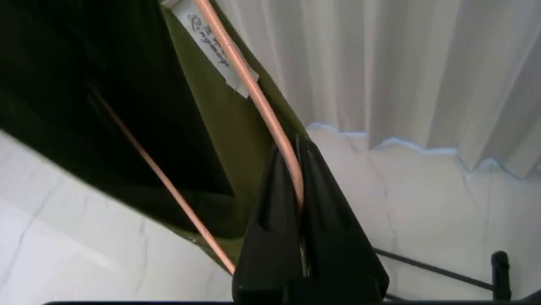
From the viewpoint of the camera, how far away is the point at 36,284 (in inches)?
50.31

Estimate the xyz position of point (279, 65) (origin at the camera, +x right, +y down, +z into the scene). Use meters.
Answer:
(0.047, -0.406, 1.288)

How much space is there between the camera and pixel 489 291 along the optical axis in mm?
879

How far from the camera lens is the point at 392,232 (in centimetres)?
107.5

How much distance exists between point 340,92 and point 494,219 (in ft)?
2.607

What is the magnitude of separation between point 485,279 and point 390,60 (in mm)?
833

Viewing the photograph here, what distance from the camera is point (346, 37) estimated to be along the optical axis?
3.571 feet

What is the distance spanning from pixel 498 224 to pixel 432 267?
313 mm

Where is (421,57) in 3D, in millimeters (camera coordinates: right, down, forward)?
(563, -351, 1006)

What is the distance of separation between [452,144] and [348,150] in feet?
1.500

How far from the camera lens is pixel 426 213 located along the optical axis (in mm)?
1093

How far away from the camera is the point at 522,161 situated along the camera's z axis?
3.436 feet

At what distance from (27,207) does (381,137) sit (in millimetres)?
2094

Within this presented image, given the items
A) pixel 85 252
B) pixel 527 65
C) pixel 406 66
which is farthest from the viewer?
pixel 85 252

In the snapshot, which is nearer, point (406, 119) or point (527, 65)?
point (527, 65)

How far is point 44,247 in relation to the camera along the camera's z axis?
1.412m

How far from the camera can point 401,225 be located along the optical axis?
3.559 ft

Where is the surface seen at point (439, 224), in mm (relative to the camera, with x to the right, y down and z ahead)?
(661, 281, 1051)

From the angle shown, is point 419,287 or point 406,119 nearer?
point 419,287

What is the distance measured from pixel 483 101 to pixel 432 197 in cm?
41.5

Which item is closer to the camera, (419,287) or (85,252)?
(419,287)

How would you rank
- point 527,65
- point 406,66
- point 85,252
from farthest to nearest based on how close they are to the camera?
point 85,252 > point 406,66 > point 527,65

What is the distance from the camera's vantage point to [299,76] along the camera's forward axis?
134.4 centimetres
